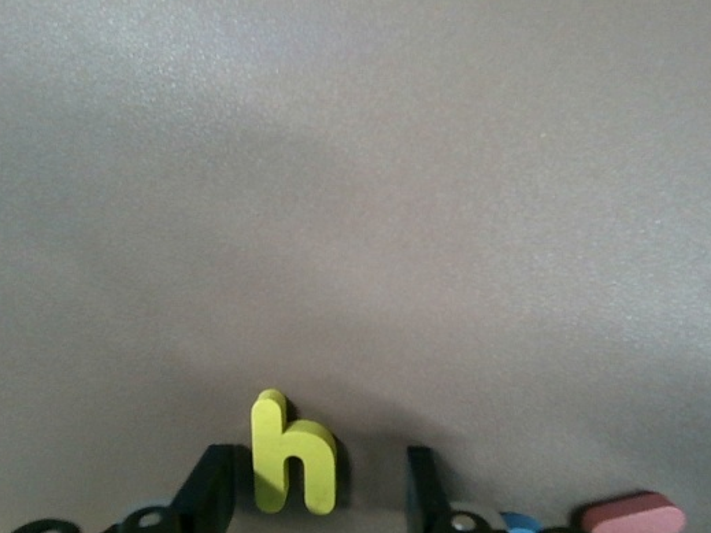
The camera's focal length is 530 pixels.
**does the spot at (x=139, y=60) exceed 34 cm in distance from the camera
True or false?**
False

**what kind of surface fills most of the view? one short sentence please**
it's a plain, smooth greyish surface with a slight sheen.

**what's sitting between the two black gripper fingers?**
the letter h

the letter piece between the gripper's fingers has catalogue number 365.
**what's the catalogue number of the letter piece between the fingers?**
365

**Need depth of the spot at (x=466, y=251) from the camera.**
That's 14.4 cm.

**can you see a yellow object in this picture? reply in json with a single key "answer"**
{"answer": "yes"}

